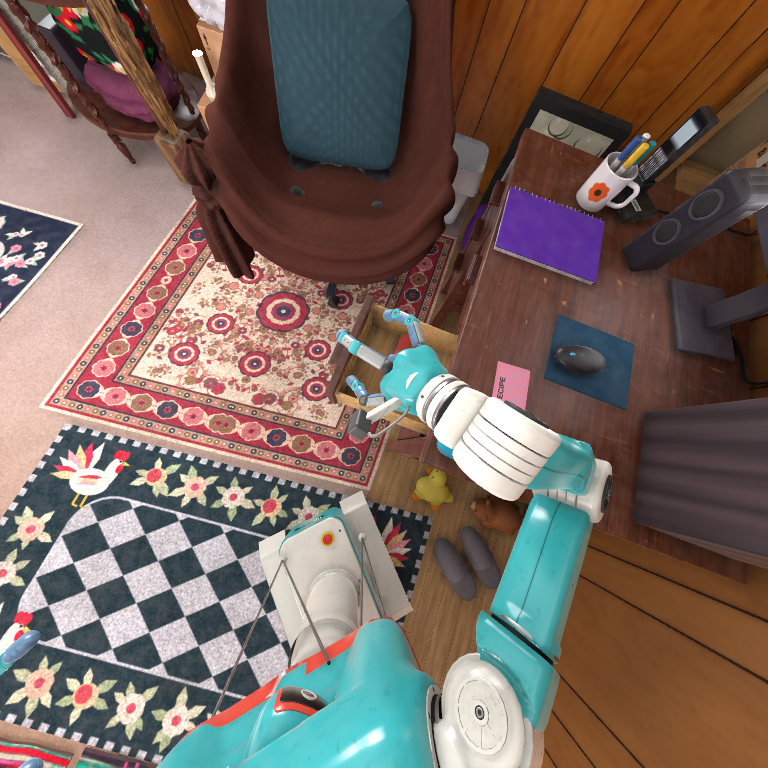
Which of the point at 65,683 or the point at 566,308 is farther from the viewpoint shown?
the point at 65,683

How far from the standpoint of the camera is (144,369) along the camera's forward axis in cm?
124.6

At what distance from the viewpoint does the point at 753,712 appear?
506 millimetres

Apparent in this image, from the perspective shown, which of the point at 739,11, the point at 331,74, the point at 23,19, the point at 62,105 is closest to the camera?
the point at 331,74

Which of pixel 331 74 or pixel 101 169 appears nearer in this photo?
pixel 331 74

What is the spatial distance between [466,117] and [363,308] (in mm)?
1488

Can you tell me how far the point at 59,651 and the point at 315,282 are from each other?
5.834ft

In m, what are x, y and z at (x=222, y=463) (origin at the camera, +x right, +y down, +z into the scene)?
(-0.708, 0.348, 1.193)

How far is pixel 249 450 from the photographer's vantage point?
1.218 m

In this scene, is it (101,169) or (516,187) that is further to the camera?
(101,169)

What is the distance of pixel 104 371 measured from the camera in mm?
1225

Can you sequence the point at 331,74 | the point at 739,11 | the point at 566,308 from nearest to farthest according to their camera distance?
the point at 566,308
the point at 331,74
the point at 739,11

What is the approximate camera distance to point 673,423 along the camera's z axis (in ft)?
1.799

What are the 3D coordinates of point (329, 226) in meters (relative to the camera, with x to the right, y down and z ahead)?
(-0.186, -0.537, 0.928)

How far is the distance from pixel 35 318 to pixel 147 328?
0.482 metres

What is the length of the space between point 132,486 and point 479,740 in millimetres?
1433

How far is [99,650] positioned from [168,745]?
417 millimetres

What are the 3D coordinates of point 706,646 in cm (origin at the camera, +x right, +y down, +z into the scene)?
(70.3, 57.2, 59.4)

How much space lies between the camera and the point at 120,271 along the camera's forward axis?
1.341m

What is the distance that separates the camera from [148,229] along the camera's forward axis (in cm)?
140.7

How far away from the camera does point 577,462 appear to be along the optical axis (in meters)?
0.304

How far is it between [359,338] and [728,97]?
1.756 metres

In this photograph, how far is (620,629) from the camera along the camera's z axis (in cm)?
75.3
